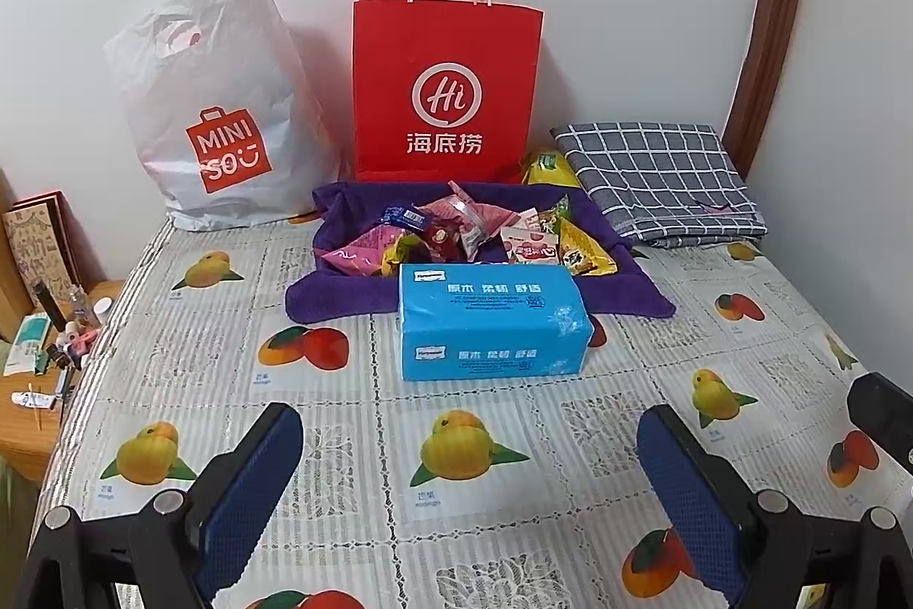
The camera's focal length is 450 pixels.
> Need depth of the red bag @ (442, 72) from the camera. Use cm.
The red bag @ (442, 72) sits about 48.9 cm away.
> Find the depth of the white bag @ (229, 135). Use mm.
It's 446 mm away.
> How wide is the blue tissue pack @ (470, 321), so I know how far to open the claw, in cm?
I'd put it at 9.9 cm.
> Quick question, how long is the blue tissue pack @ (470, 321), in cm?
Looks like 15.3 cm.
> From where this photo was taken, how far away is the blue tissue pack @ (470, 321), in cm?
34.2 cm.
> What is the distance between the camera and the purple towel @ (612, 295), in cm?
Somewhere near 44.6 cm.
